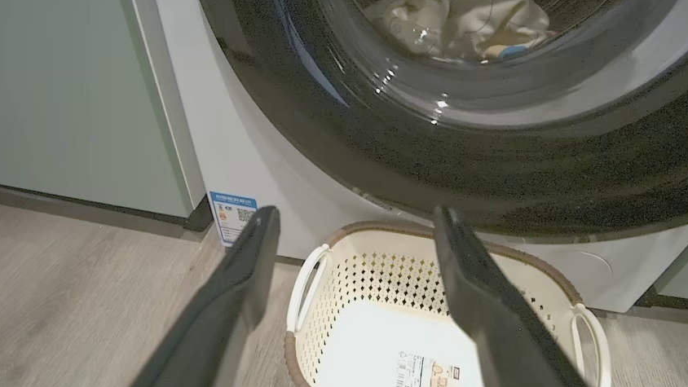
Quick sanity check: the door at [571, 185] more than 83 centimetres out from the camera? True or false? false
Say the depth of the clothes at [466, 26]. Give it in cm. roughly 40.7 centimetres
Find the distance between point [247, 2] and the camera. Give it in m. roughly 0.310 metres
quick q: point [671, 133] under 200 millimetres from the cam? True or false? false
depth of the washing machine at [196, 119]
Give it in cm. roughly 45.2 centimetres
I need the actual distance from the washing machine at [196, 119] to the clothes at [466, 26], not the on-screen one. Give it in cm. roughly 31.5 centimetres
